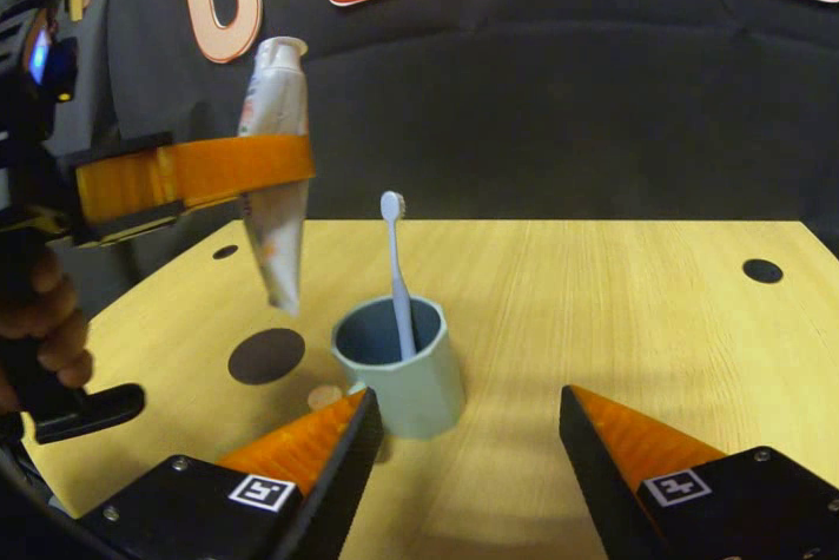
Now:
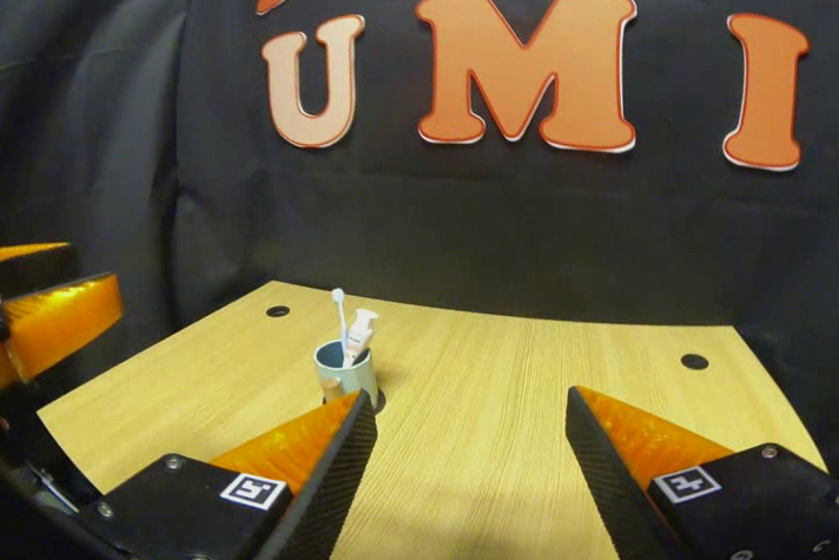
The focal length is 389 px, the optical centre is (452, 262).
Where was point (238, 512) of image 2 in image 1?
on the gripper
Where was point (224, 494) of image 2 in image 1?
on the gripper
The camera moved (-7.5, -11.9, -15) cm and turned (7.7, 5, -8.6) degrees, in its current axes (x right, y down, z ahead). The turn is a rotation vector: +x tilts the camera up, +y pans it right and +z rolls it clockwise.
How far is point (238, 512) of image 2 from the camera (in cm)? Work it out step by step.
Match in image 1: it moves with the camera, so can't triangulate
Depth by eye ≈ 5.3 cm
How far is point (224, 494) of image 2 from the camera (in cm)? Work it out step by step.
Match in image 1: it moves with the camera, so can't triangulate
Depth by eye ≈ 5.8 cm
